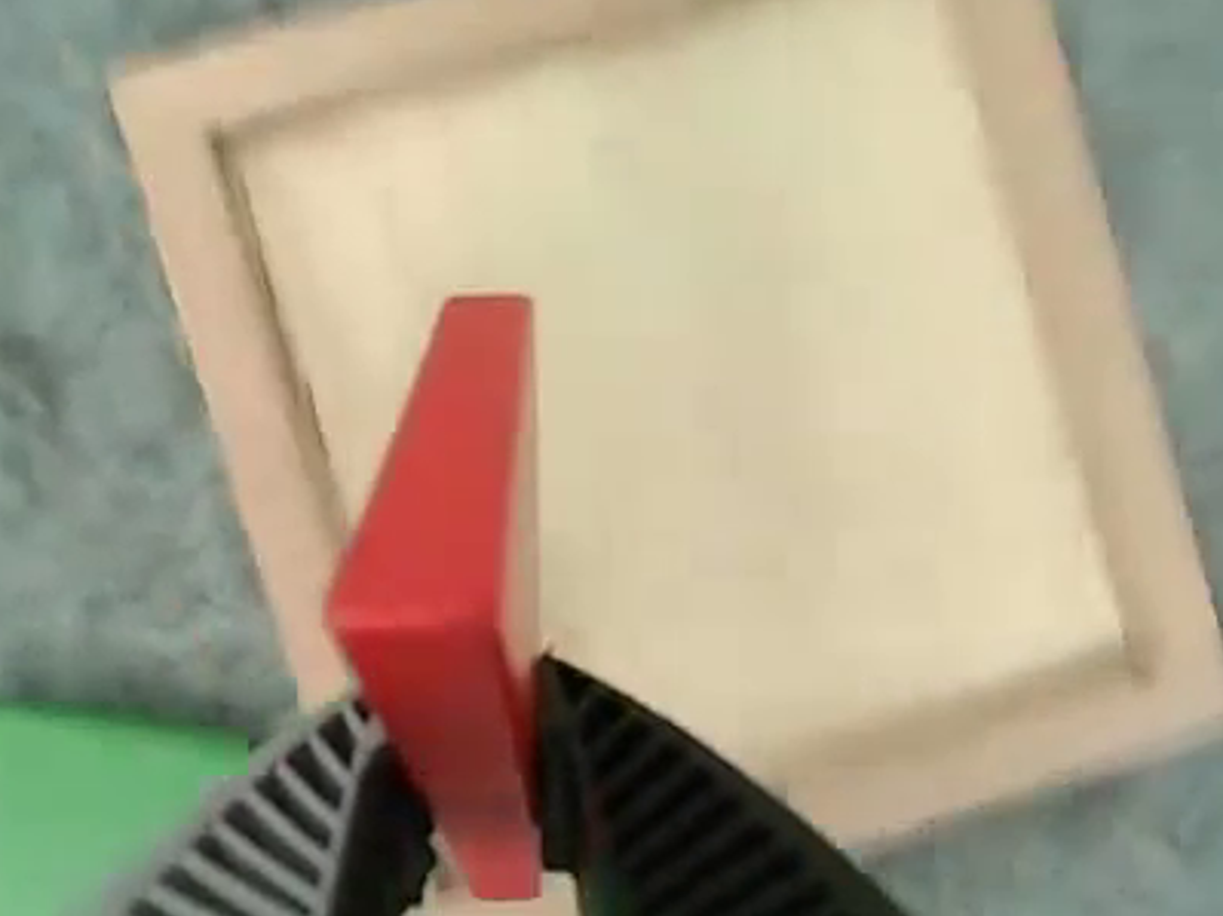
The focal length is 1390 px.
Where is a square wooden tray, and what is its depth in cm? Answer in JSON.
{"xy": [1068, 451], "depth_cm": 16.9}
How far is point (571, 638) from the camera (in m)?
0.17
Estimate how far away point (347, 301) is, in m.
0.17
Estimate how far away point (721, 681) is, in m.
0.17
